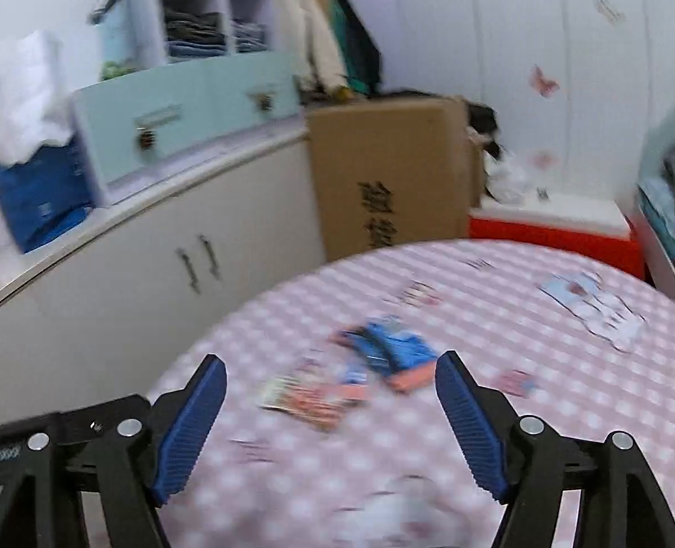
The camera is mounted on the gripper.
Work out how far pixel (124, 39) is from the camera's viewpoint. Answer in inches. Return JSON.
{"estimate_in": 26.0}
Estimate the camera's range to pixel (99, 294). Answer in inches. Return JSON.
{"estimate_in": 22.7}
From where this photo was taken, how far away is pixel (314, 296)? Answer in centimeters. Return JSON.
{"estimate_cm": 36.7}
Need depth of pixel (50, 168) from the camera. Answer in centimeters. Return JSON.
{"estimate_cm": 52.6}
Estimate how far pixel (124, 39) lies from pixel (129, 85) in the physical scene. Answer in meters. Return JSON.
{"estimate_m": 0.260}
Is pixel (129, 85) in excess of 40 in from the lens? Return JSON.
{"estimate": false}
